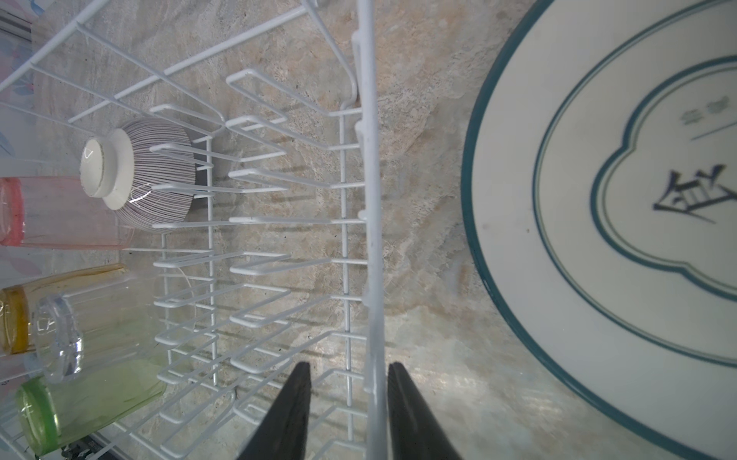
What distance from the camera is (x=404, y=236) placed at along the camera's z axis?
18.8cm

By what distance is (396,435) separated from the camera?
76 mm

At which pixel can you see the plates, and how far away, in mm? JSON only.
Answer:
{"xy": [598, 199], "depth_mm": 121}

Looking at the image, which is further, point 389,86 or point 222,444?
point 222,444

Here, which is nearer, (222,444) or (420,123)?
(420,123)

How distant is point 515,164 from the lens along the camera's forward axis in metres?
0.13

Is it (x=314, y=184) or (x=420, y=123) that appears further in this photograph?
(x=314, y=184)

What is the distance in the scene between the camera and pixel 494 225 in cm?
12.7

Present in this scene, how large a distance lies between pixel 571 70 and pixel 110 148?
327mm

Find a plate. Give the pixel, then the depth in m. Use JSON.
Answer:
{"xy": [518, 199], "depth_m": 0.129}

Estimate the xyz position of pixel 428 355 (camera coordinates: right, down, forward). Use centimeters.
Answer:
(5.6, 8.4, 18.3)

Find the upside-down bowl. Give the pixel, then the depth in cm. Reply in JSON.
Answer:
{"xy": [159, 179], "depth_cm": 23.3}

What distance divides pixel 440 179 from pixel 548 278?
81mm

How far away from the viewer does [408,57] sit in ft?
0.60

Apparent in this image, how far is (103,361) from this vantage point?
0.22 m

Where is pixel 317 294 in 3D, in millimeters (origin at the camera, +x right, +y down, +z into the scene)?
(-28, 53, 224)

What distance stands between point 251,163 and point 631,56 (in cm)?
26.3

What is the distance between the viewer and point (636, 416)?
0.332 feet

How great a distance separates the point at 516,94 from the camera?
123 millimetres

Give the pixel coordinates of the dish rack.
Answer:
(369, 159)

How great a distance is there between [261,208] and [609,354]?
9.90 inches
